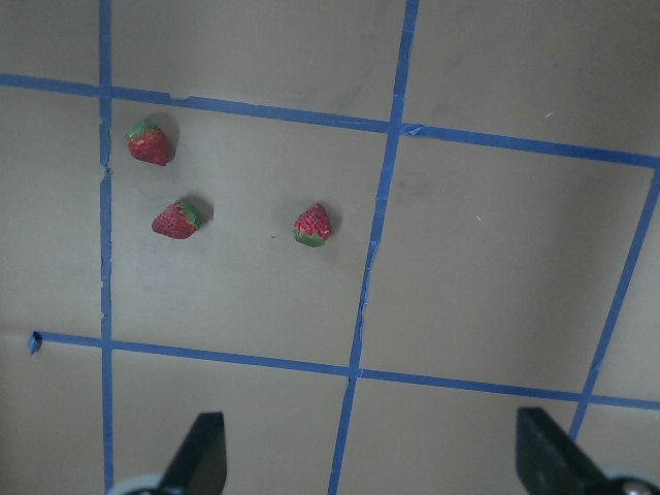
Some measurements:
What's the camera's distance to the surface at (x=2, y=227)? Round it. Reply in plain English.

The camera is separated from the surface at (x=2, y=227) by 0.43 m.

What's the spatial distance between the surface at (x=168, y=425) and the surface at (x=62, y=396)? Round it. Reply in plain English.

As the crow flies, the surface at (x=168, y=425) to the surface at (x=62, y=396) is 0.11 m.

Find which of the surface at (x=62, y=396) and the surface at (x=325, y=187) lies farther from the camera. Reply in plain English.

Comparing the surface at (x=325, y=187) and the surface at (x=62, y=396), the more distant object is the surface at (x=62, y=396).

Tell me if the surface at (x=449, y=368) is beyond 0.8 m from the camera. (yes/no)

No.

At what distance from the camera does the surface at (x=134, y=184) appear? Round it. Reply in plain English.

Judging by eye, the surface at (x=134, y=184) is 0.42 m from the camera.

